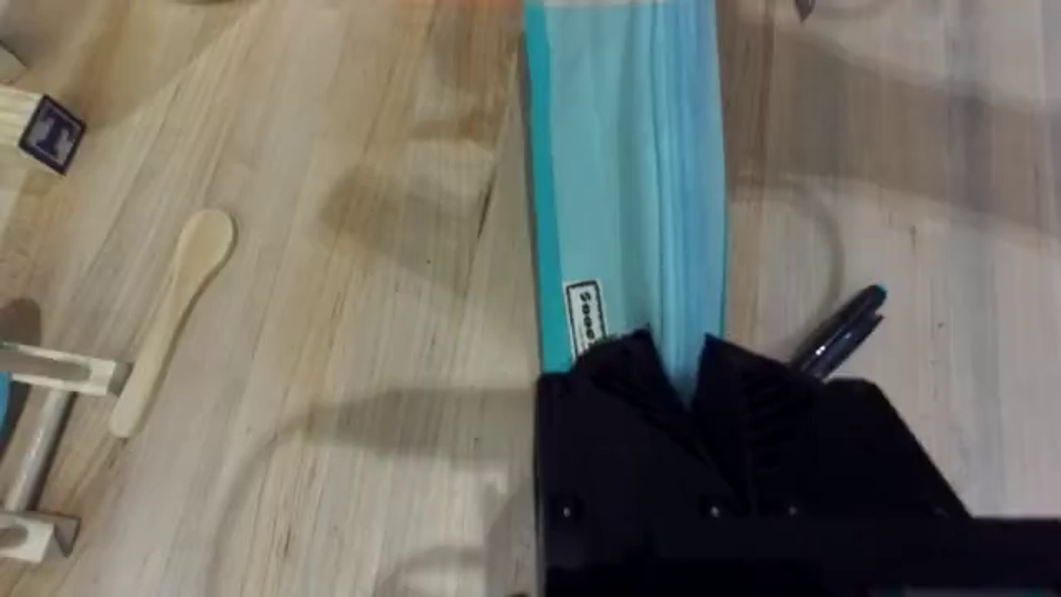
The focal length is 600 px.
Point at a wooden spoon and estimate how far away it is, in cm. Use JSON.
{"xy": [208, 234], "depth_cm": 29.0}
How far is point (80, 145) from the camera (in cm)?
30.7
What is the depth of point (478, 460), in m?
0.268
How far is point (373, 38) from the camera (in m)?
0.325
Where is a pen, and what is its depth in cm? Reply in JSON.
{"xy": [846, 330], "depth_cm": 27.6}
